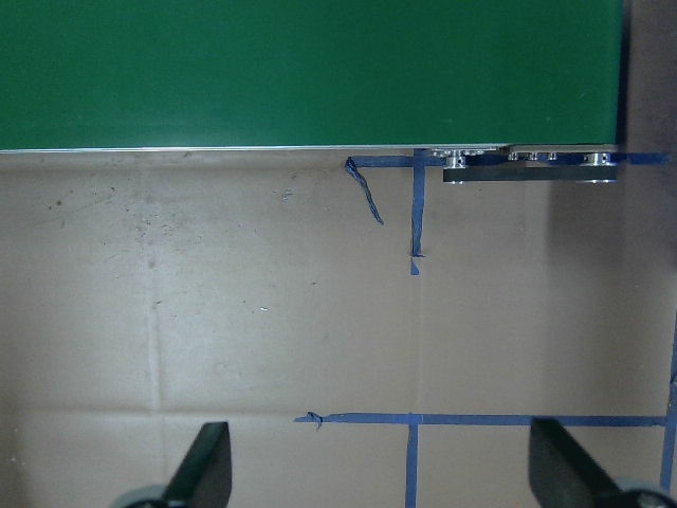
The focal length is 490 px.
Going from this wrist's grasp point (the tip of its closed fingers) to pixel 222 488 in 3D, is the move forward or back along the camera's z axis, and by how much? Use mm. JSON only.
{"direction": "back", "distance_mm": 23}

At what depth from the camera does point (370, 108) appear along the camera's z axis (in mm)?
357

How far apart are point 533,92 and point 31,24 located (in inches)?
14.58

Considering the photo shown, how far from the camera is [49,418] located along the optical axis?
0.479 meters

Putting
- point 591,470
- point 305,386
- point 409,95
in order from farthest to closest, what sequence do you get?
1. point 305,386
2. point 409,95
3. point 591,470

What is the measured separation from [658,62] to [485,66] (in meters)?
0.175

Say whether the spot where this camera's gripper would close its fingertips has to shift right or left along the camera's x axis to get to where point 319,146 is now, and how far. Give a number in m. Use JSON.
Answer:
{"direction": "left", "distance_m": 0.027}

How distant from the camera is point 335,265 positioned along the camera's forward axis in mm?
446

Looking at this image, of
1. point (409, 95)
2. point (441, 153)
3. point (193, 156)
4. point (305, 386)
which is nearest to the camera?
point (409, 95)

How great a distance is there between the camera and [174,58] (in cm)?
35.9

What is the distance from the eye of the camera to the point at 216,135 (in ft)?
1.195

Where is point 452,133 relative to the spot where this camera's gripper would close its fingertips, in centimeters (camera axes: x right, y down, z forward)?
(6.9, -14.6, 19.7)

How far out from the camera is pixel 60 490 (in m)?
0.490

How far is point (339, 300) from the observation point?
45.1 centimetres

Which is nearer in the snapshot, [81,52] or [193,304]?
[81,52]

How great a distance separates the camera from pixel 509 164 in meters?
0.376

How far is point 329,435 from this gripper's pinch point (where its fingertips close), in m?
0.331

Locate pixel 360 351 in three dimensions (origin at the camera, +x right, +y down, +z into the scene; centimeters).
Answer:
(1.9, 8.9, 45.7)

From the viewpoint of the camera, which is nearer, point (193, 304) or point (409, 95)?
point (409, 95)

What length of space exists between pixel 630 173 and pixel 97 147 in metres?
0.437

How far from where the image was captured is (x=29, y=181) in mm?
444

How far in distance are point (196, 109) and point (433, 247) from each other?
228 mm

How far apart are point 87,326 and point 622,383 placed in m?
0.502

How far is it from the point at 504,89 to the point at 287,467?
38.7cm

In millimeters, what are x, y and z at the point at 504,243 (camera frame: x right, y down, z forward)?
(146, -11, 437)

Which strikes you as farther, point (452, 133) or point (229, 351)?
point (229, 351)

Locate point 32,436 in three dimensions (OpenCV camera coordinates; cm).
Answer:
(-30.4, 17.9, 48.2)
